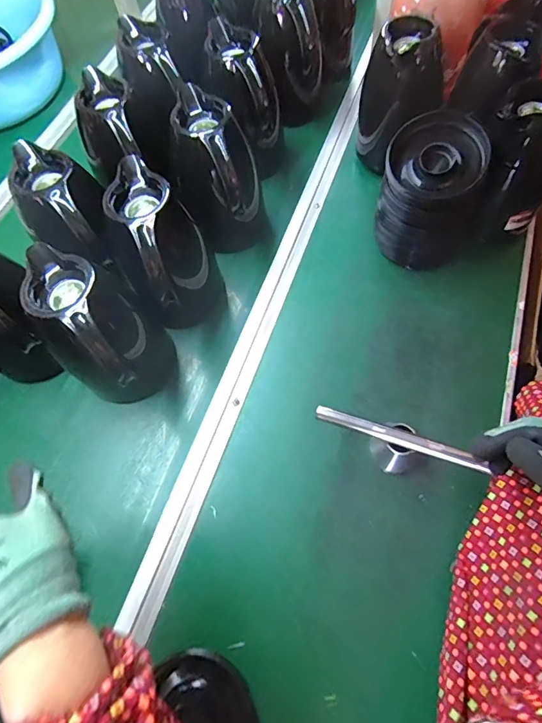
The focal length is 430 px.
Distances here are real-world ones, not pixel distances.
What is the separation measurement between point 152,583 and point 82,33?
4.286 ft

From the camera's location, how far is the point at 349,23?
757 millimetres

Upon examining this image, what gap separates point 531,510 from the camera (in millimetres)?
411

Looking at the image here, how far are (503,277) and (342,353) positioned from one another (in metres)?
0.260

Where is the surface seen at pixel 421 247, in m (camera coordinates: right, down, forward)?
(0.211, -0.160, 0.589)

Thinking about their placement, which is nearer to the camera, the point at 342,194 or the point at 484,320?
the point at 484,320

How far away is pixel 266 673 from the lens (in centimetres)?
45.8

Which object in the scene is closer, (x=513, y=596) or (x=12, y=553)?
(x=12, y=553)

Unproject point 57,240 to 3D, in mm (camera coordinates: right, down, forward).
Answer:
(-269, -153, 546)

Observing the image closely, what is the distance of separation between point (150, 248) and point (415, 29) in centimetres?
50.1

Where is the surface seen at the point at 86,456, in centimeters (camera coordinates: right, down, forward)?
(-23.8, 12.2, 56.7)

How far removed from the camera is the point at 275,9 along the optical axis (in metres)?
0.681

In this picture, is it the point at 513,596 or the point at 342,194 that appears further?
the point at 342,194

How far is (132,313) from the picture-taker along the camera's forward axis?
52.8 cm

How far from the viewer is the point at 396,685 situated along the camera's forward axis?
439mm

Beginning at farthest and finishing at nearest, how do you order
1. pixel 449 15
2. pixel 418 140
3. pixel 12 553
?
pixel 449 15, pixel 418 140, pixel 12 553

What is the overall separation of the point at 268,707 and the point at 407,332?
0.460 metres

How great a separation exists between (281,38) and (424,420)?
674 mm

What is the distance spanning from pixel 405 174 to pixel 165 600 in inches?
23.42

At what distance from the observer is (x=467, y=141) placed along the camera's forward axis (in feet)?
1.780

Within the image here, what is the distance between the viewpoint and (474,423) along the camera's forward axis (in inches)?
21.59

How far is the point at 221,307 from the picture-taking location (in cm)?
66.7

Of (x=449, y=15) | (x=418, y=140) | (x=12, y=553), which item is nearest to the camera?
(x=12, y=553)
